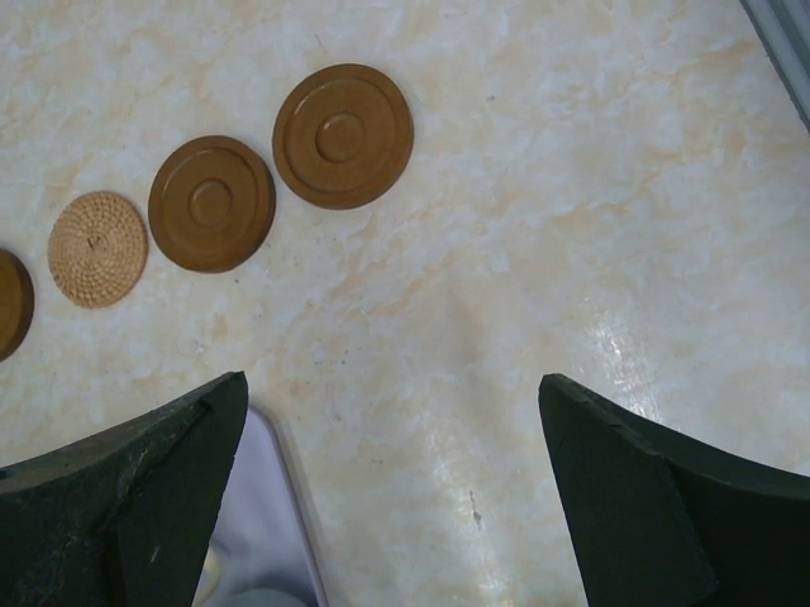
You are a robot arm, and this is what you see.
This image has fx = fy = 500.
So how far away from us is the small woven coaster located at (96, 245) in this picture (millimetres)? 414 mm
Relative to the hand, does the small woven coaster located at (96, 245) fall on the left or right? left
